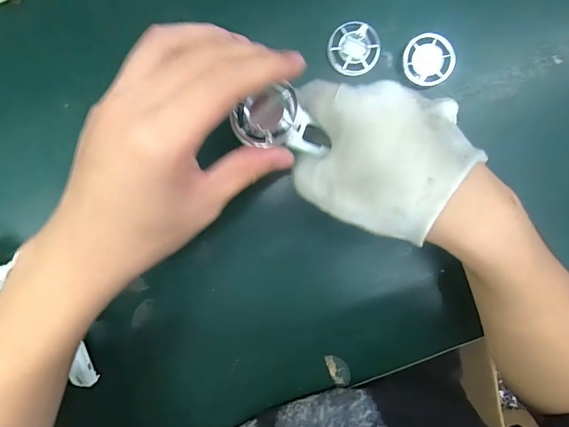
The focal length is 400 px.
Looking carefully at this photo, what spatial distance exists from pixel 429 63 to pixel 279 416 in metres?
0.305

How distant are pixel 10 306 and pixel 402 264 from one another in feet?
0.867

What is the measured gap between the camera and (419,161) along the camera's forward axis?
207mm

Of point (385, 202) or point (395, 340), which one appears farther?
point (395, 340)

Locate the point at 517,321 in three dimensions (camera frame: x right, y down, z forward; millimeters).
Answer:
(162, 75, 270)

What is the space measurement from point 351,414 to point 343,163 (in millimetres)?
208

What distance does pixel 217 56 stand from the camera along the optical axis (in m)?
0.184

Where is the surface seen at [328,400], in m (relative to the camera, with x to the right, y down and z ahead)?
(0.036, 0.152, 0.322)

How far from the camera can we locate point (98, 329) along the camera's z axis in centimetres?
35.8

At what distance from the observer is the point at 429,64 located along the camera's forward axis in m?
0.306

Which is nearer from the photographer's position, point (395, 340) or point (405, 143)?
point (405, 143)

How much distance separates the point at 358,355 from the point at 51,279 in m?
0.241

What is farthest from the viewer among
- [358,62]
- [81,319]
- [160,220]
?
[358,62]

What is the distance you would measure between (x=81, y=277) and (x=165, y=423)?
0.749 feet

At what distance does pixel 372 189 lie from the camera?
0.704 ft

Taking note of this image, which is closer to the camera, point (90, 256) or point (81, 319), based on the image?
point (90, 256)

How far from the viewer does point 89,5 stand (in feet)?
1.106

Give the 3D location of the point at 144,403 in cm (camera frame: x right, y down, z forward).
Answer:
(-12.6, 17.1, 36.7)

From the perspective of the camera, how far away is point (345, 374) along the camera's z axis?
0.342 m

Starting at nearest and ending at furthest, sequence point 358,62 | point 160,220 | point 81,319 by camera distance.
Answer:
point 160,220 < point 81,319 < point 358,62

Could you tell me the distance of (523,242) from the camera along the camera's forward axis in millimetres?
222

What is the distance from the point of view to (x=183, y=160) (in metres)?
0.185

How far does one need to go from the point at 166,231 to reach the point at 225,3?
26.3 cm
